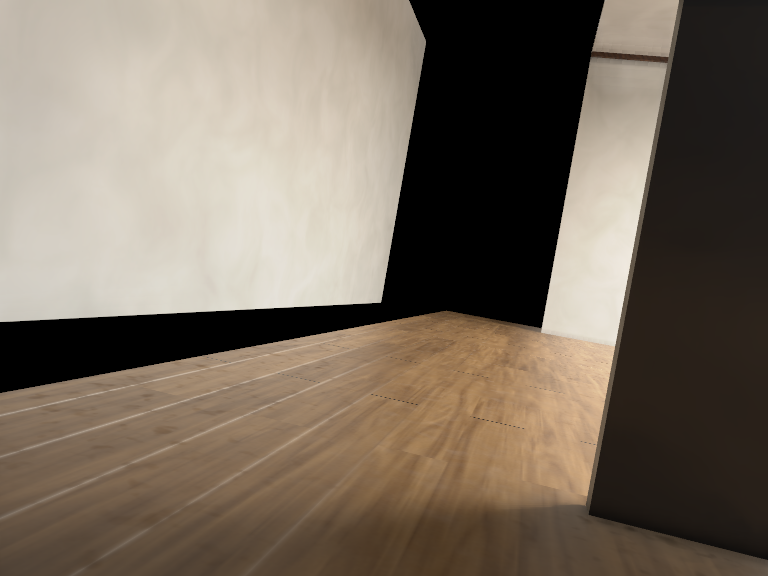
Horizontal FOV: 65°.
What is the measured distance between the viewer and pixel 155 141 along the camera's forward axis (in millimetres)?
2290

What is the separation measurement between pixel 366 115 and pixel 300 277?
60.15 inches

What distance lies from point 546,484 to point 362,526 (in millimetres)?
460

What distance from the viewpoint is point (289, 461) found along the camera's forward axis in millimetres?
1004

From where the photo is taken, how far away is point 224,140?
276.1 centimetres

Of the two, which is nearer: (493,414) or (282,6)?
(493,414)

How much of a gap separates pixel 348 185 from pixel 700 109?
371.5cm

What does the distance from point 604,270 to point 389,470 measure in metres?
5.091

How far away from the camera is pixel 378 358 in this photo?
2.325m

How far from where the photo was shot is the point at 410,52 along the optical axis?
5616 mm

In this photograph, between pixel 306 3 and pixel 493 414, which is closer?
pixel 493 414

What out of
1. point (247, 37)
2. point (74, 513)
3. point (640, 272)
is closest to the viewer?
point (74, 513)

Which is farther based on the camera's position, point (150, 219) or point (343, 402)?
point (150, 219)

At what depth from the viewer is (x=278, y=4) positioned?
3.028 metres

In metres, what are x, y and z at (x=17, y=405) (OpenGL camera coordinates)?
(-0.638, -0.205, -1.049)

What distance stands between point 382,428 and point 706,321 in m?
0.676

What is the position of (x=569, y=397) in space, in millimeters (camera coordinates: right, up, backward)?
(671, -396, -2180)

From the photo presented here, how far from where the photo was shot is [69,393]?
46.16 inches

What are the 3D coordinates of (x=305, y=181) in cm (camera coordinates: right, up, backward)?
(-48.9, 66.3, -375.2)

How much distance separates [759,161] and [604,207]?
499.9cm

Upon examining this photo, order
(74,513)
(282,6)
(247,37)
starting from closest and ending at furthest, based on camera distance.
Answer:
(74,513)
(247,37)
(282,6)

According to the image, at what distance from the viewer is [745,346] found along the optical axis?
0.942 meters

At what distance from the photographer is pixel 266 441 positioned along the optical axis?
1087 millimetres
